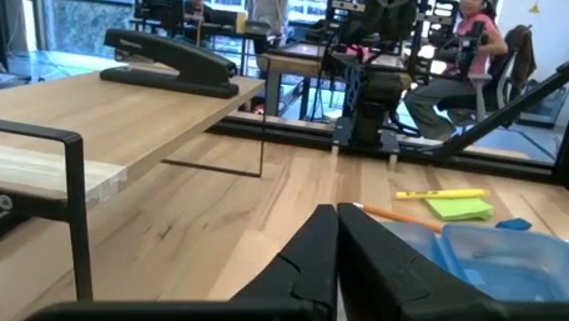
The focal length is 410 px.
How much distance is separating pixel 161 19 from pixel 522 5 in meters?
3.529

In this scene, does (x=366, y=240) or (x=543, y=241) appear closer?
(x=366, y=240)

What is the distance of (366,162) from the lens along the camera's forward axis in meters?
0.728

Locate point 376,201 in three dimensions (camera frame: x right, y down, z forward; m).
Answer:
(0.133, 0.060, 0.585)

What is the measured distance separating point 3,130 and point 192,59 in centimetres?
26.5

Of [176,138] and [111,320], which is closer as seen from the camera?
[111,320]

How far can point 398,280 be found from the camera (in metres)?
0.065

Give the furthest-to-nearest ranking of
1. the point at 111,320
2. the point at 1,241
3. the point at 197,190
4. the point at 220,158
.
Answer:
the point at 220,158 → the point at 197,190 → the point at 1,241 → the point at 111,320

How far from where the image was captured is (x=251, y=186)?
0.591 m

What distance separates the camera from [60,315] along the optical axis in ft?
0.120

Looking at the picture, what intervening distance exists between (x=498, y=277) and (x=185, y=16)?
12.975 ft

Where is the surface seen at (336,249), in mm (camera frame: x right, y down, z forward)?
(10, 17, 78)

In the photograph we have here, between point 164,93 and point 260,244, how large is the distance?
19.5cm

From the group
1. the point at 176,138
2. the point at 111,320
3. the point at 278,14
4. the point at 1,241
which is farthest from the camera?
the point at 278,14

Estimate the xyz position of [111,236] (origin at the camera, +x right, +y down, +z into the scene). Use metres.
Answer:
(-0.184, 0.081, 0.437)

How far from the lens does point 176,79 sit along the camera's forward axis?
44.8cm

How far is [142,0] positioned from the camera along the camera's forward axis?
154.70 inches

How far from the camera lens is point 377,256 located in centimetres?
7.4

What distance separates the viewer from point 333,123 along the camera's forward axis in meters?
0.903

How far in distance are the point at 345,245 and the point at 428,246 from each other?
387 millimetres

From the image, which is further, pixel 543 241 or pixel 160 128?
pixel 543 241

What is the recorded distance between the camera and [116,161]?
25.5 centimetres

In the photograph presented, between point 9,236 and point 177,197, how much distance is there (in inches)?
7.27
